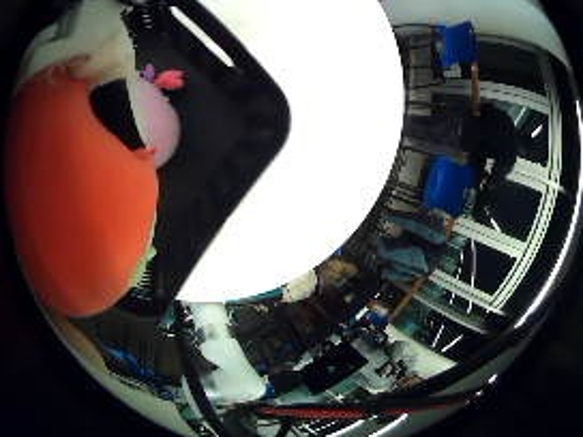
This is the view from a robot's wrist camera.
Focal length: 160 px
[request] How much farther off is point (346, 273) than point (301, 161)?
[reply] 1.053 metres
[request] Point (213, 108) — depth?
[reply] 0.186 metres
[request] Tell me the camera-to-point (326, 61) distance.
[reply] 0.217 metres
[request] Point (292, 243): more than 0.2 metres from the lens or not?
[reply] yes
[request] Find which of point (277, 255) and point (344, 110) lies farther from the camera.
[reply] point (277, 255)
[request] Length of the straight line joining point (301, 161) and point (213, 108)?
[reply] 0.198 metres
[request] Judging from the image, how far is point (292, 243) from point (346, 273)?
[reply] 1.129 metres
